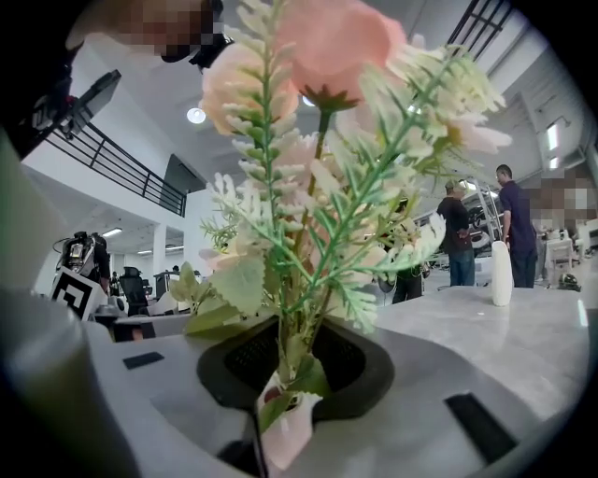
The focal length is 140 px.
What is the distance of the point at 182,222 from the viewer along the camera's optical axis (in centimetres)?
365.0

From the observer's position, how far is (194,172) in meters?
4.374

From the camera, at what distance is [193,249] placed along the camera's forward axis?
11.565 ft

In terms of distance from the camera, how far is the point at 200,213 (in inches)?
145.24

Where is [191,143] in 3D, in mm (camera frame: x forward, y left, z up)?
(3761, 3930, 3611)

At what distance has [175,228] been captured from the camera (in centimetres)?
335.2

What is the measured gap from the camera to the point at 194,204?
375.2 cm

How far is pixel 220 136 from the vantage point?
14.010 feet

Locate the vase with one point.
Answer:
[285, 434]

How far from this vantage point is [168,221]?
3.126 m
